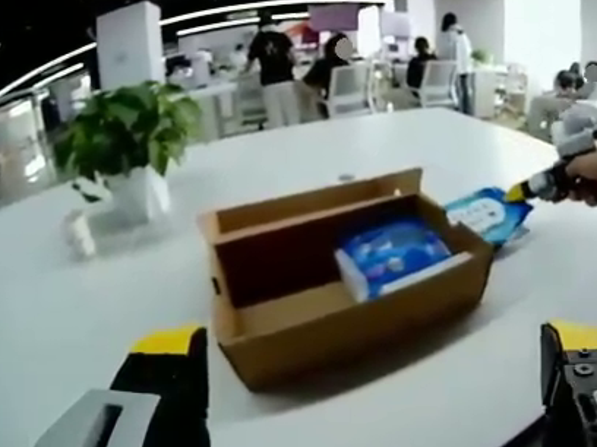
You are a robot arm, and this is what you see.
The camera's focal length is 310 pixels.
Q: Estimate the true distance between the spot at pixel (419, 419) and the spot at pixel (302, 228).
A: 25.5 centimetres
Q: the camera and the spot at pixel (302, 228) more than 60 centimetres apart?
A: no
Q: How far does the camera sit from the spot at pixel (205, 21)?
A: 568.3 centimetres
Q: Is it more than 50 centimetres from the camera to the spot at pixel (419, 419)?
A: no
